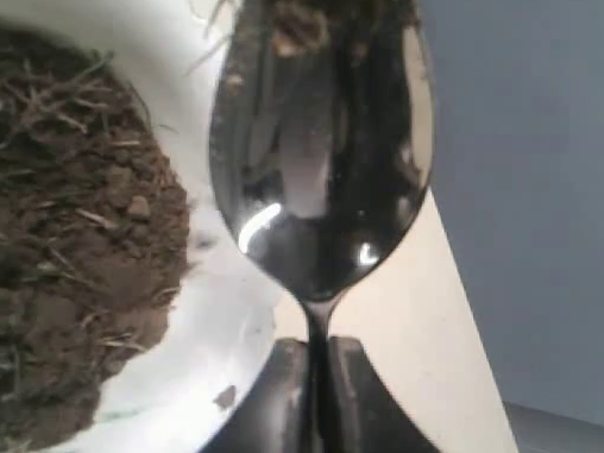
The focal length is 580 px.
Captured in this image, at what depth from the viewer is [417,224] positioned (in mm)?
401

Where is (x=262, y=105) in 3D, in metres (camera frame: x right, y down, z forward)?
(-0.007, -0.022, 0.105)

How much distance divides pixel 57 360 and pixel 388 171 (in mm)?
89

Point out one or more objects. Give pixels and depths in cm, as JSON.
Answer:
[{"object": "spoon", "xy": [320, 188], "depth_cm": 10.7}]

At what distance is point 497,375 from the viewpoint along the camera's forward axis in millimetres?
924

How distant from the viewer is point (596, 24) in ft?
1.639

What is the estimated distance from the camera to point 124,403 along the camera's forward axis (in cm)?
14.7

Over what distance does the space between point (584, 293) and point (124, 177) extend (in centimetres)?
67.8

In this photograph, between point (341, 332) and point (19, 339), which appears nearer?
point (19, 339)

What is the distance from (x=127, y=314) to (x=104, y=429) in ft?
0.096

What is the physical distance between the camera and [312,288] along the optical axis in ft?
0.365

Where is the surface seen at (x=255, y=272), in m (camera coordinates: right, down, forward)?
(-0.013, 0.013, 0.162)

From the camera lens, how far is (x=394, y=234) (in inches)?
4.34

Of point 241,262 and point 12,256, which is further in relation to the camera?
point 241,262

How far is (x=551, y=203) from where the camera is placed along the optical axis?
0.641m

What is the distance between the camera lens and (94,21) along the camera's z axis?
140 mm

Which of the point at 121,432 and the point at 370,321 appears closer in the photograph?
the point at 121,432

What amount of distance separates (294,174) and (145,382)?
7.7 cm
